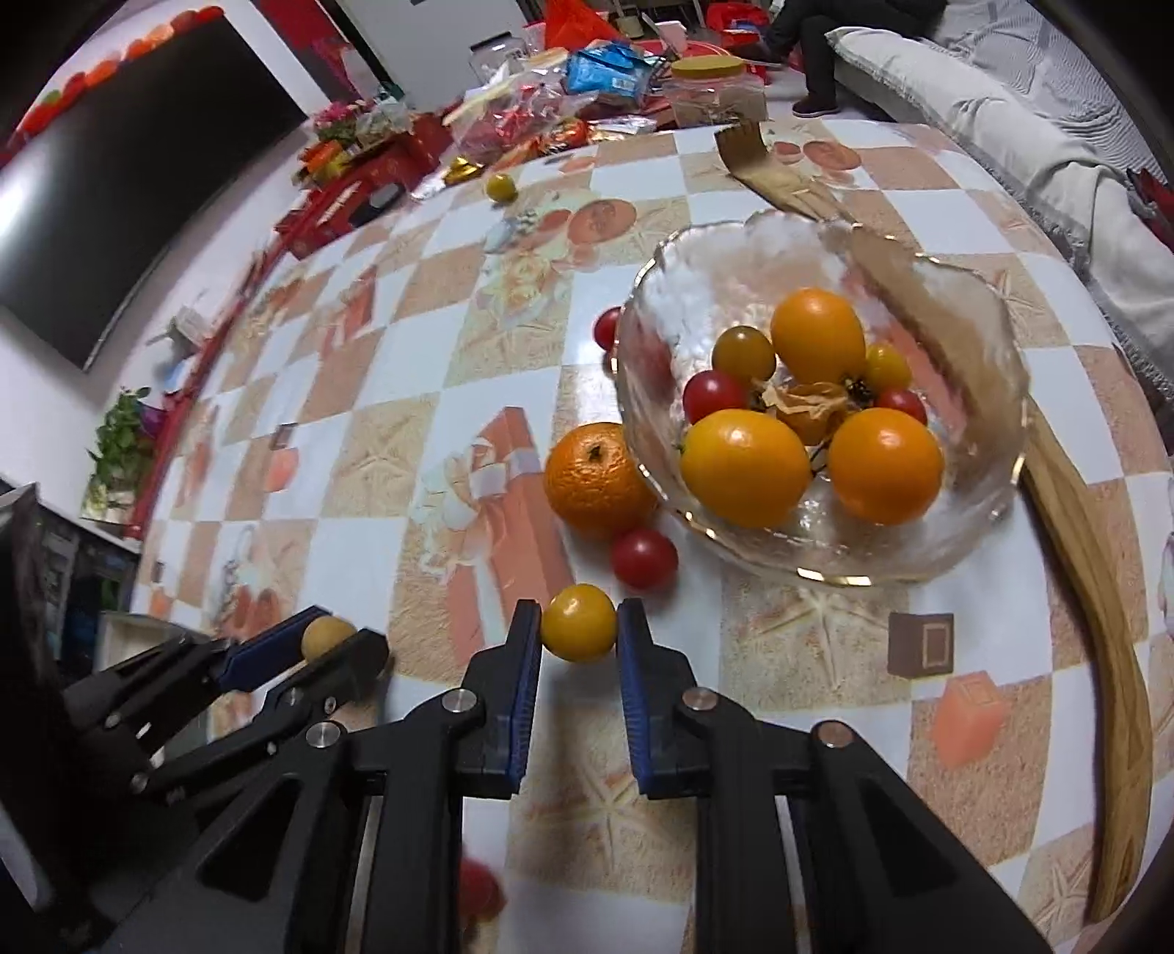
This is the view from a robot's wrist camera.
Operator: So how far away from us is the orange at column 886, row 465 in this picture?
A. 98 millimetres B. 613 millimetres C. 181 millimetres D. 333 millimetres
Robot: A
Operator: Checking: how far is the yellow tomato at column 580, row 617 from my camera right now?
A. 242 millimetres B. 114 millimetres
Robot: B
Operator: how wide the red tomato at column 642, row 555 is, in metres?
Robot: 0.019 metres
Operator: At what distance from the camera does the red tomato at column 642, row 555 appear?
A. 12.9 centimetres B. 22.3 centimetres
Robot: A
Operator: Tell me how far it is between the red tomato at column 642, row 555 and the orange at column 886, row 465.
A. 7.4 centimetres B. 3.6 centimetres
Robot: A
